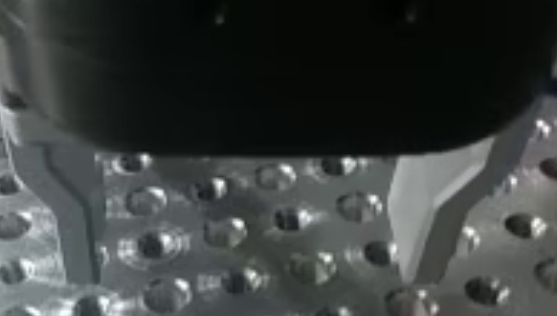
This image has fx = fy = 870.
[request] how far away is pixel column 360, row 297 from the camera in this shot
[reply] Approx. 16.2 cm
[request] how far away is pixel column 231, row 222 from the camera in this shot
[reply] Approx. 17.9 cm
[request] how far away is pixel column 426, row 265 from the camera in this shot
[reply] Approx. 16.0 cm
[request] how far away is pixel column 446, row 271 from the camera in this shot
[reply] Approx. 16.6 cm
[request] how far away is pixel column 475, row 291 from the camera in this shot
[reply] Approx. 16.5 cm
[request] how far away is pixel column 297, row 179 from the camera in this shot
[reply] Approx. 18.9 cm
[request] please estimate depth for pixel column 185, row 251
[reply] Approx. 17.3 cm
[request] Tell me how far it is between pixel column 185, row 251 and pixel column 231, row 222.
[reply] Approx. 1.2 cm
